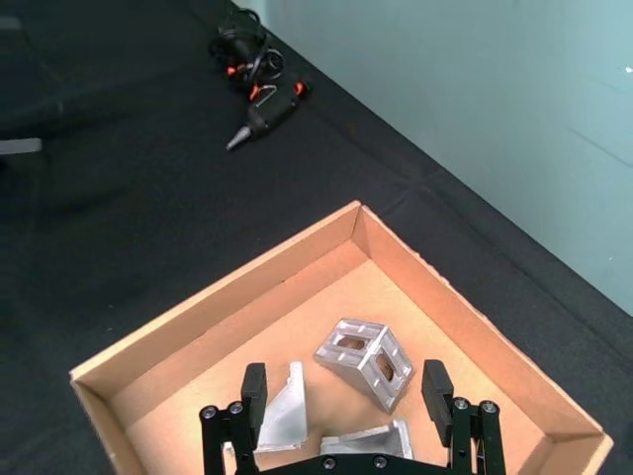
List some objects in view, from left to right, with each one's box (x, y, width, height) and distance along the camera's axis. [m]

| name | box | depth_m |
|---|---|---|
| cardboard box | [70, 203, 542, 272] | 0.224 |
| silver metal bracket | [254, 362, 54, 91] | 0.191 |
| silver metal bracket | [315, 320, 98, 94] | 0.221 |
| silver metal bracket | [320, 420, 93, 39] | 0.200 |

